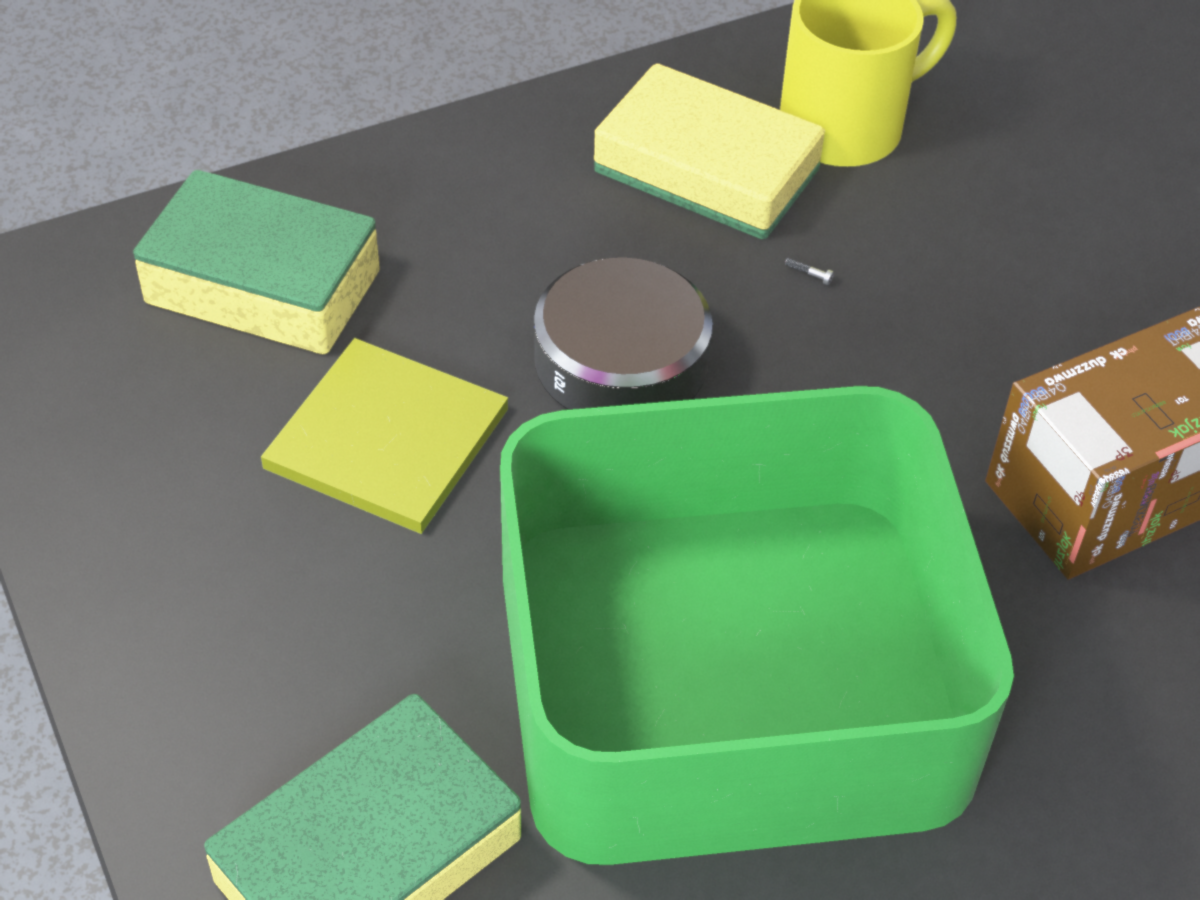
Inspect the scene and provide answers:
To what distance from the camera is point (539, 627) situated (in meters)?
0.827

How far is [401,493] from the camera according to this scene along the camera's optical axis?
866 millimetres

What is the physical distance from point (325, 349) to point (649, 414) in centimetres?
19.7

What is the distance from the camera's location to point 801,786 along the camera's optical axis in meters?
0.730

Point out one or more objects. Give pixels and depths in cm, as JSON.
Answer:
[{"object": "bin", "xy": [745, 624], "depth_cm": 83.1}, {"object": "tile", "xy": [386, 435], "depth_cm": 88.8}]

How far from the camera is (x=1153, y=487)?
0.828m

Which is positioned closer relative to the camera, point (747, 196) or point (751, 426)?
point (751, 426)

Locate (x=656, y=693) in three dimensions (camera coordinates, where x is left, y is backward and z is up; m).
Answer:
(-0.024, -0.807, -0.103)

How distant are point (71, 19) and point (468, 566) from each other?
1.504m

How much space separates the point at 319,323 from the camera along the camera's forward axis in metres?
0.913

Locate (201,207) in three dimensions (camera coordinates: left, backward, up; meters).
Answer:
(0.198, -0.944, 0.120)

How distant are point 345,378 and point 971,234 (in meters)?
0.337

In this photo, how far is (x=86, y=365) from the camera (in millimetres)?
923

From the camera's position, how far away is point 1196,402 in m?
0.831

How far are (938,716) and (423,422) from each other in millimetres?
274

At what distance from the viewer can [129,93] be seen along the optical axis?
206.9 cm

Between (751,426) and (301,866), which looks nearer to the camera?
(301,866)

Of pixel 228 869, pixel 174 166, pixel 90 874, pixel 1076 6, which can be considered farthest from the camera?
pixel 174 166
